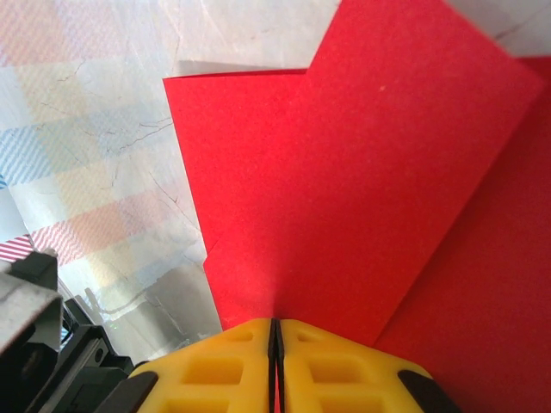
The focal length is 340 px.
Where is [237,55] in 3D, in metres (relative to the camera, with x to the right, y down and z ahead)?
(-0.007, -0.030, 0.067)

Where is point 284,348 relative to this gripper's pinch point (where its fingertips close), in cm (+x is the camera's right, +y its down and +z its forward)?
(0.1, -0.5, -2.2)

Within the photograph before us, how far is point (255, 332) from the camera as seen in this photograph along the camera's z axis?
0.079 m

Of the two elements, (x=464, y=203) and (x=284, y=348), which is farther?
(x=284, y=348)

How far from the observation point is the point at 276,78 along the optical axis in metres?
0.060

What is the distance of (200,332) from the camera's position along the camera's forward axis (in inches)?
5.67

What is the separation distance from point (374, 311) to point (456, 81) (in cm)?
4.3

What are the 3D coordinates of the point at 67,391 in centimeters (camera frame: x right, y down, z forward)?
(-7.8, 7.0, 12.7)

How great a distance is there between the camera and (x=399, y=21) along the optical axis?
43 mm

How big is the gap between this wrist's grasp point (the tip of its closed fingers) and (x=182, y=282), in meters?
0.057

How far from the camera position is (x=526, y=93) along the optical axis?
0.121 feet

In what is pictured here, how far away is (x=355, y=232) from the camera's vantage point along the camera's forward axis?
6.1 cm

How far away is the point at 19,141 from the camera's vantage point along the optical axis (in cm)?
28.1

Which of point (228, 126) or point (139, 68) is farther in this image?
point (139, 68)

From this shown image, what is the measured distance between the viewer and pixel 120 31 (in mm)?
95

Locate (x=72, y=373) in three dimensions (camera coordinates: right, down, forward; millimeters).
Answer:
(-83, 70, 140)

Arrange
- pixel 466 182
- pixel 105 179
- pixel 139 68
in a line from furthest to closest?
pixel 105 179 > pixel 139 68 > pixel 466 182

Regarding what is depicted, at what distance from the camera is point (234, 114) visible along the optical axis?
2.79 inches

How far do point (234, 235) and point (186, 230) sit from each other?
33 millimetres

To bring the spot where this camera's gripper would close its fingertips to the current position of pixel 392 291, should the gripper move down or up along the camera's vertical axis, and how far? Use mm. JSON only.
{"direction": "up", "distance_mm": 20}

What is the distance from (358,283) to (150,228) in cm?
9.9

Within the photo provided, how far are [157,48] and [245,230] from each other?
51 mm

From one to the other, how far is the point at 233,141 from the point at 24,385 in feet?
0.321

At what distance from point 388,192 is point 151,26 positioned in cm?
7.2

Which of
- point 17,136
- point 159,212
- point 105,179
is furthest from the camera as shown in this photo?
point 17,136

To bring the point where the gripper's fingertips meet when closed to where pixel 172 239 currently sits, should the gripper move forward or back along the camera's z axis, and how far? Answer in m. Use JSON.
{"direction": "forward", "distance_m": 0.033}
